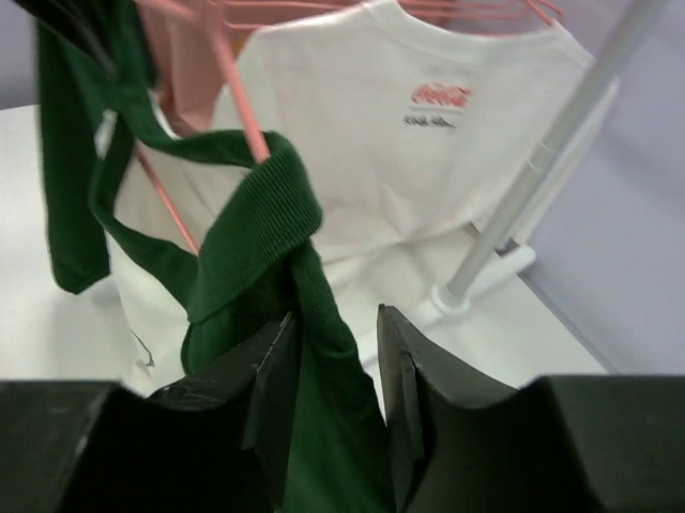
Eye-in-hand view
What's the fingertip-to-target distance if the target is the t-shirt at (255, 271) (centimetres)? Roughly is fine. About 4 cm
